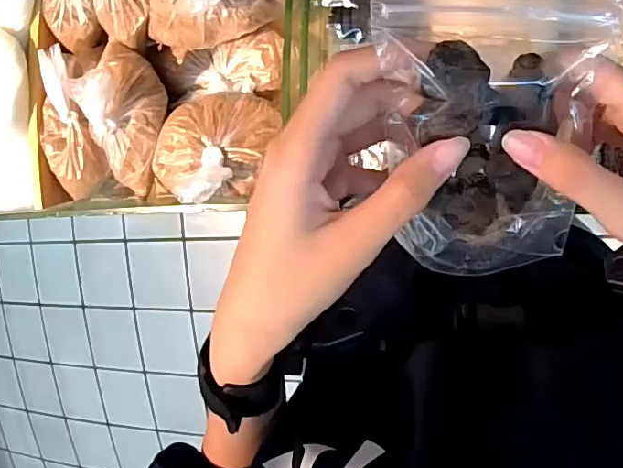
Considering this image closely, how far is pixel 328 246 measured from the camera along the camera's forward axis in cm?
22.5

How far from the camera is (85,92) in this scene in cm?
59.2

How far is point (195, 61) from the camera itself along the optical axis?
2.288ft

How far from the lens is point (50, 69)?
2.111 feet

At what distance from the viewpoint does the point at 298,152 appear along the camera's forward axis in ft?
0.705

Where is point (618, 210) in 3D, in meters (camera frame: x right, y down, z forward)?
(0.120, -0.010, 0.199)

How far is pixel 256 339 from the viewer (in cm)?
24.8

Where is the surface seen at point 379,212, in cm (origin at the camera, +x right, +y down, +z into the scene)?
(2.6, -0.8, 21.8)

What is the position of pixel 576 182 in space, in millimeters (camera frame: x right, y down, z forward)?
(102, -21, 201)

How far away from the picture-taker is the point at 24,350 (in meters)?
1.813

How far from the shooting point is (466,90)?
0.658 feet

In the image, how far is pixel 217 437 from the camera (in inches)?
13.99
